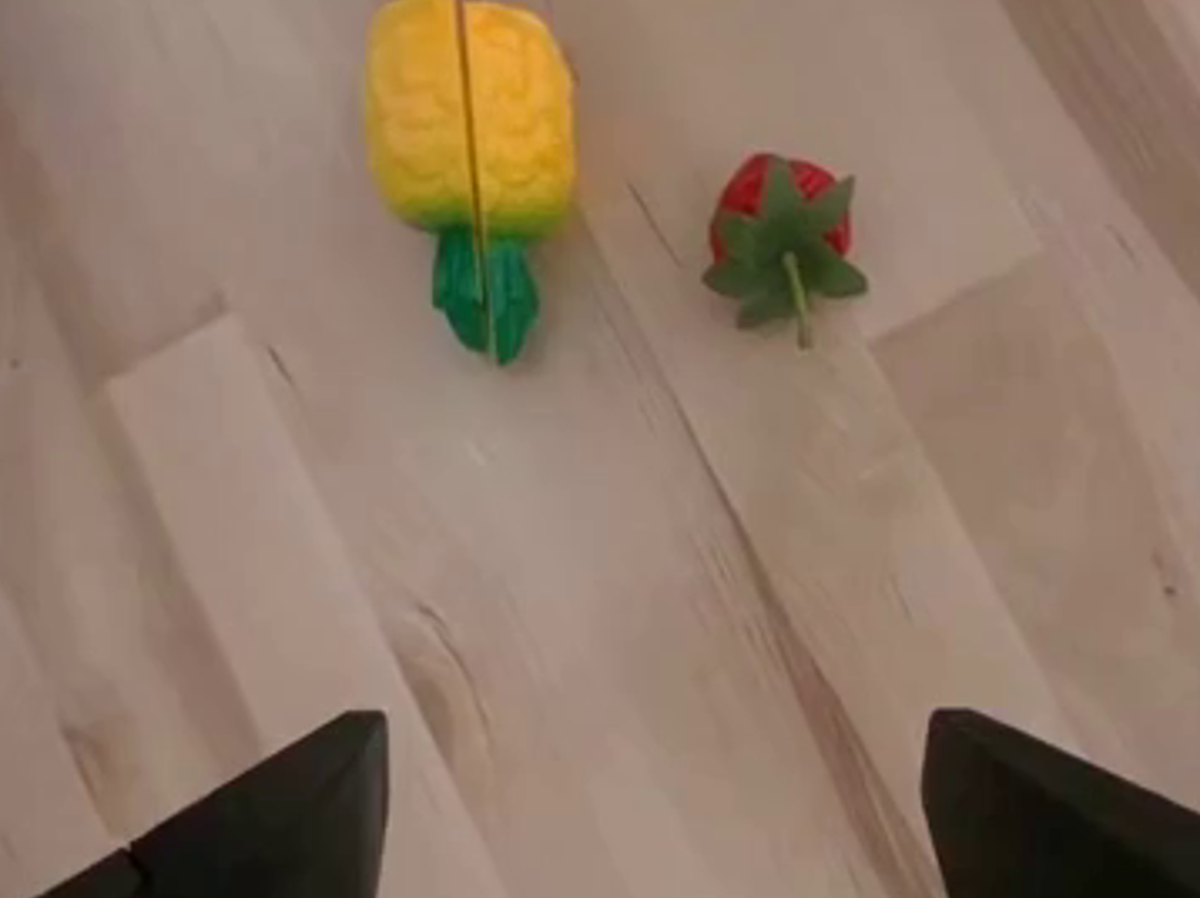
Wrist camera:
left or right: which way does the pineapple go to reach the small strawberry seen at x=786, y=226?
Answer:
Right.
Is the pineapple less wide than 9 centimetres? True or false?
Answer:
True.
